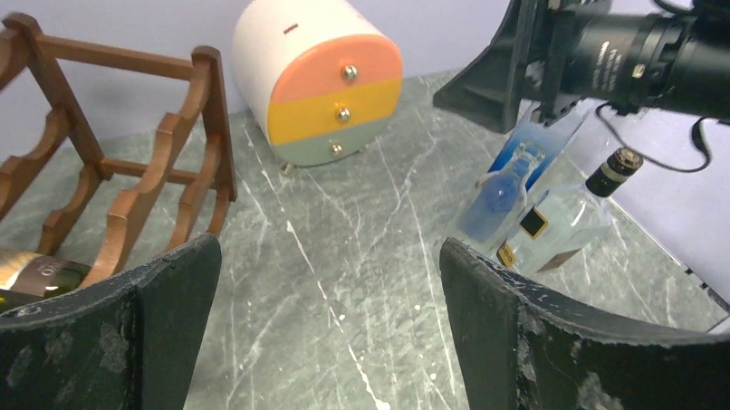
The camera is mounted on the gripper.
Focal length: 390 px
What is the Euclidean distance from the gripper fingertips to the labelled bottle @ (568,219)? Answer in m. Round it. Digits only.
0.42
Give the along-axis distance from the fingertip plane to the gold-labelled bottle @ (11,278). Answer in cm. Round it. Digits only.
7
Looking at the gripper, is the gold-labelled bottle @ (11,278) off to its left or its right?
left
